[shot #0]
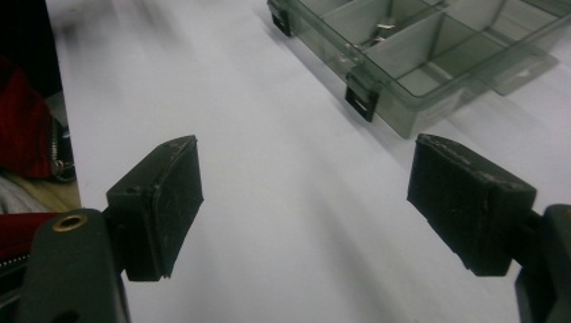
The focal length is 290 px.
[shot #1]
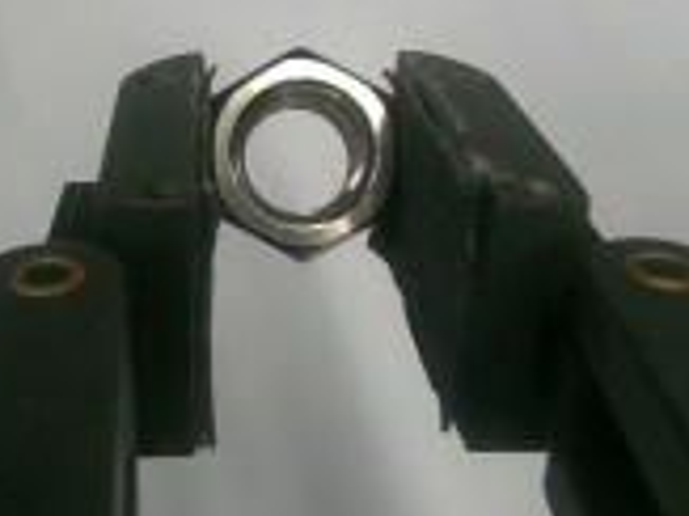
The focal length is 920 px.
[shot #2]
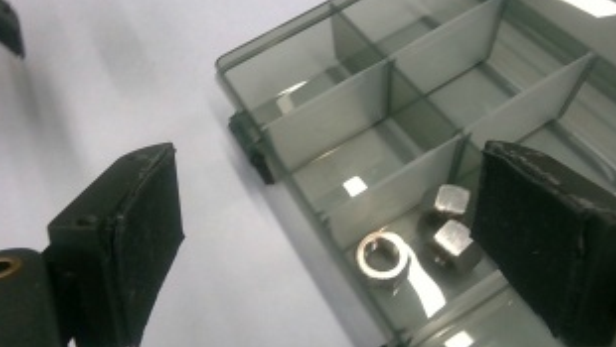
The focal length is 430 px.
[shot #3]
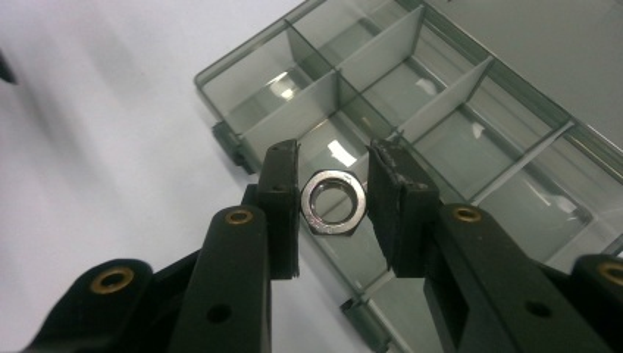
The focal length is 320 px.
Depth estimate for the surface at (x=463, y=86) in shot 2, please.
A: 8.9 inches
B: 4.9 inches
A
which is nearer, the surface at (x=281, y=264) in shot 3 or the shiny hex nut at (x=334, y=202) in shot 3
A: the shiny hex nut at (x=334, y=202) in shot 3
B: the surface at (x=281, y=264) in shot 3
B
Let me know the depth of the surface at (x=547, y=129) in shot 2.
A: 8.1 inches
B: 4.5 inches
A
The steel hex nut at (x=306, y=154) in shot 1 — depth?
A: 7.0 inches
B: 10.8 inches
A
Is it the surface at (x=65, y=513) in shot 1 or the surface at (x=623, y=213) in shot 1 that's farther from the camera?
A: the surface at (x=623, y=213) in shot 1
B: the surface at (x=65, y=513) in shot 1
A
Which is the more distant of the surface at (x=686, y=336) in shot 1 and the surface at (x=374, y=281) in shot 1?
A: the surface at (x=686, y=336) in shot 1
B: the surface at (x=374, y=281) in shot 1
B
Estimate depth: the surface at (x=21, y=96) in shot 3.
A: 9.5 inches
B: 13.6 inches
A
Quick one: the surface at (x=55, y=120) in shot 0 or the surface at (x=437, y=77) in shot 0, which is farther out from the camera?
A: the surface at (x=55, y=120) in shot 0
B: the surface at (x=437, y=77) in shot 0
A
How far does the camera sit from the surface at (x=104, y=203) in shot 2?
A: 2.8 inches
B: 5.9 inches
A
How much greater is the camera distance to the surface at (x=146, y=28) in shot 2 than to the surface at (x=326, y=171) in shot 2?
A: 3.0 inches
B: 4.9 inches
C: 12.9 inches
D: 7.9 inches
A
